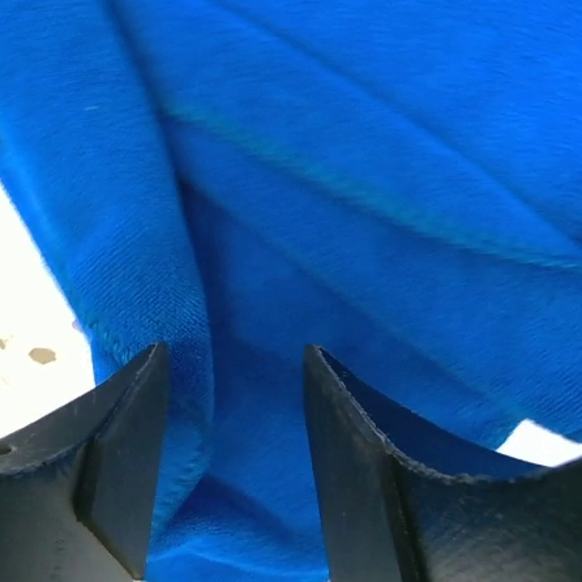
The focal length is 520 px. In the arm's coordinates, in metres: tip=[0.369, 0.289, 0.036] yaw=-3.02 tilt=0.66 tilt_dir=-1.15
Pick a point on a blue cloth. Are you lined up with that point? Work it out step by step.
Blue cloth: at (382, 168)
Going straight down, the gripper lands at: (246, 338)
Gap right in the image ≈ 0.039 m
Gap up in the image ≈ 0.053 m
Image right, in the arm's axes = (cos(yaw), sin(yaw)) = (cos(-3.02), sin(-3.02)) = (-0.993, -0.121)
Image up, in the arm's axes = (-sin(yaw), cos(yaw)) = (0.121, -0.993)
Move = gap right × image right + gap up × image up = 0.039 × (-0.993, -0.121) + 0.053 × (0.121, -0.993) = (-0.032, -0.057) m
Target = tip + move = (0.369, 0.289) + (-0.032, -0.057) = (0.337, 0.232) m
Length of the move = √((-0.032)² + (-0.057)²) = 0.065 m
Lined up (within 0.02 m)? 0.065 ≥ 0.02, so no
